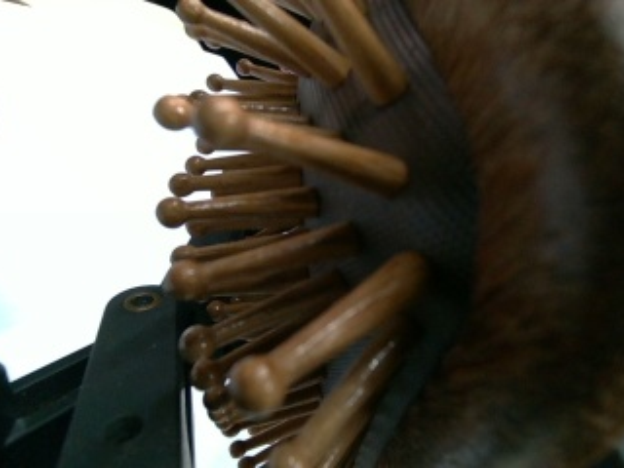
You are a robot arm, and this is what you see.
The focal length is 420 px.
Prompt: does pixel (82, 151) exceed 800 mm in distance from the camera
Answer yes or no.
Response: No.

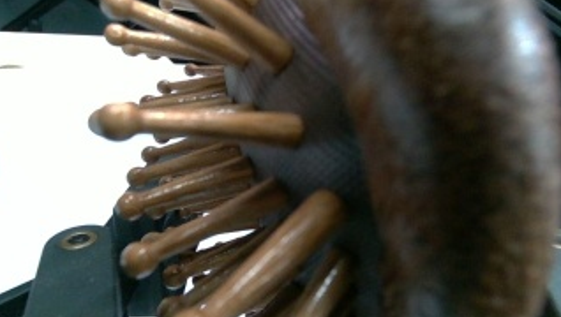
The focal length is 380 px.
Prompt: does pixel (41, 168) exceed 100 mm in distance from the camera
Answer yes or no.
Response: Yes.

